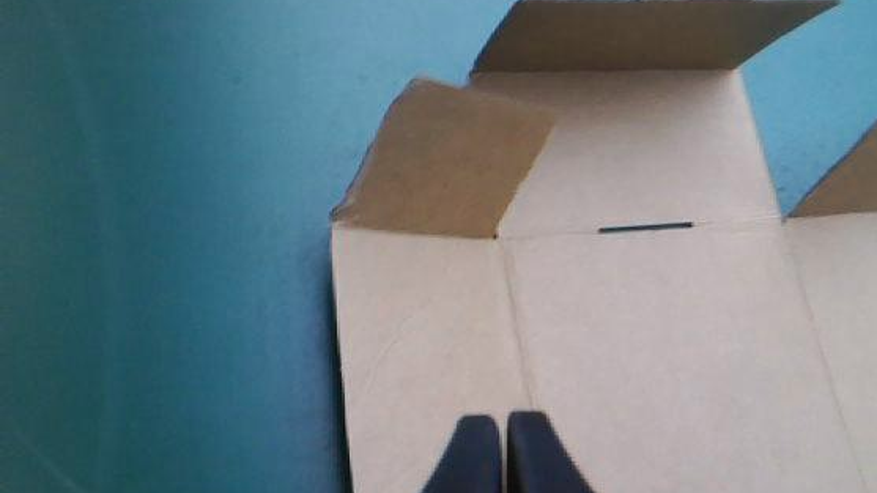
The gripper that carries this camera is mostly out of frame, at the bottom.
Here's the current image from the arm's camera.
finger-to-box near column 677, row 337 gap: 33.0cm.
